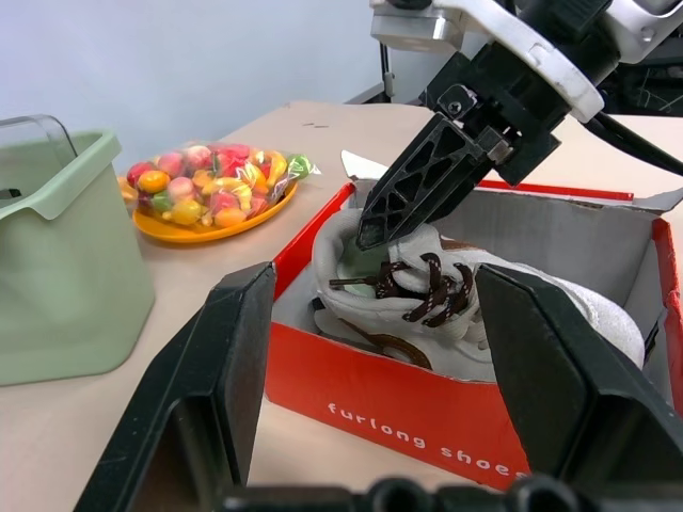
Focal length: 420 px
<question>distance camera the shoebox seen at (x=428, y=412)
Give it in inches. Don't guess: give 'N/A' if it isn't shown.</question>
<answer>It's 7.3 inches away.</answer>
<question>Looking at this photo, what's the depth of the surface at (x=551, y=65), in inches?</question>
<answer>Estimated at 5.6 inches.</answer>
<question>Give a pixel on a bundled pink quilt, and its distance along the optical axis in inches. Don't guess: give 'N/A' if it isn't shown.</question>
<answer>N/A</answer>
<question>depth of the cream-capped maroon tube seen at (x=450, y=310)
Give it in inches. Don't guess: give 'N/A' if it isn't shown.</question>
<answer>N/A</answer>
